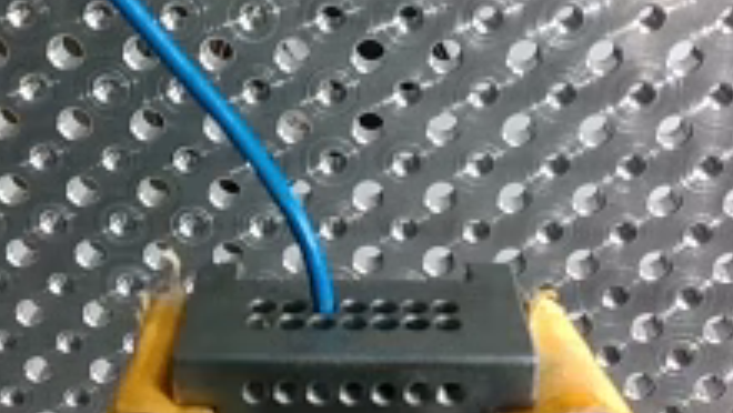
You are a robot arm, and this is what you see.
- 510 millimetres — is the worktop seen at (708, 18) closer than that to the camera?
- Yes.
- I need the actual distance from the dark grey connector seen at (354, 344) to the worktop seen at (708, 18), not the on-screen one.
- 179 millimetres.
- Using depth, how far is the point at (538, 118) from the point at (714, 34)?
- 48 millimetres.
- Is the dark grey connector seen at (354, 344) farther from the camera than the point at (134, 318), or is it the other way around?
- The point at (134, 318).
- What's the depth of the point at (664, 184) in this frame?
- 275 millimetres.
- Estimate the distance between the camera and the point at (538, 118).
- 268 millimetres.
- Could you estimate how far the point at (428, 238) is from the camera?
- 284 millimetres.
